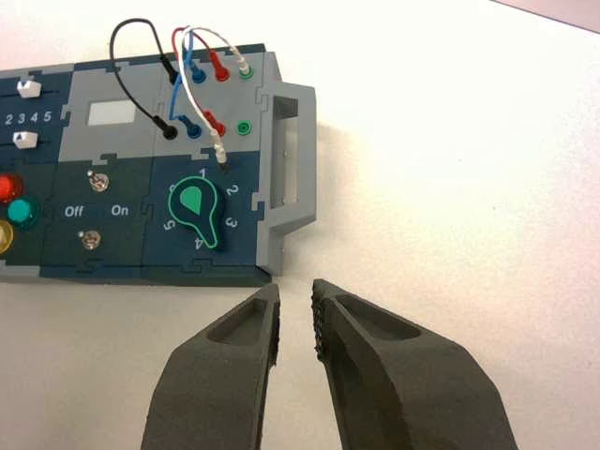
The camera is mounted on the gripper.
Of the two, pixel (113, 356) and pixel (250, 321), the one nearest the camera is pixel (250, 321).
Along the optical axis, pixel (399, 307) is offset behind pixel (337, 306) by 10.7 inches.
Comparing pixel (447, 367) with pixel (52, 130), the object at greater depth is pixel (52, 130).
The distance between the lens and pixel (357, 171) is 16.4 inches.
The straight-line distance between pixel (337, 306) and pixel (399, 307) is 11.4 inches.
